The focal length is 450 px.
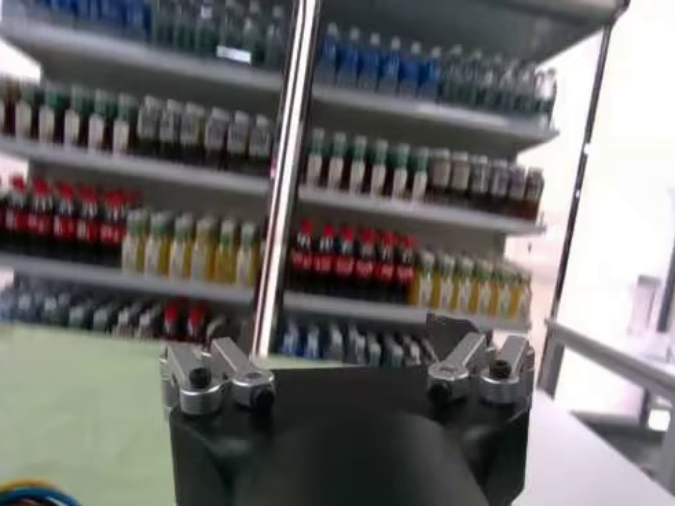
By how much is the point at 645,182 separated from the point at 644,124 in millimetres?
295

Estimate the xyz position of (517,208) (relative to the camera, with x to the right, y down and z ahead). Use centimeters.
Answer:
(50.5, -12.5, 125.8)

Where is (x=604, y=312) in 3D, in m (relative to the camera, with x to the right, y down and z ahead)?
(1.481, 0.332, 2.456)

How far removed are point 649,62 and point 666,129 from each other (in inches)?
13.80

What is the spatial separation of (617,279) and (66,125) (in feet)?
8.49

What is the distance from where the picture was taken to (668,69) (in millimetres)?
2151

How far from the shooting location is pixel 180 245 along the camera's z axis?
104.3 cm

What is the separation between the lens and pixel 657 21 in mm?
2084

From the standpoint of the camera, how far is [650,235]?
7.817ft

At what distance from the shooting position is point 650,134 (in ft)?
7.31

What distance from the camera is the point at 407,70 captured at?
1159mm

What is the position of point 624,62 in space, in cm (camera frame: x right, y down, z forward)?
(136.6, -90.4, 211.2)

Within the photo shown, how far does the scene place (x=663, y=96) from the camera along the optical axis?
2186 mm

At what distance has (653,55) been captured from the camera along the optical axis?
212.3cm

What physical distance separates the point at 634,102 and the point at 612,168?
324mm

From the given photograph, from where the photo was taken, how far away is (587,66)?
1.83m
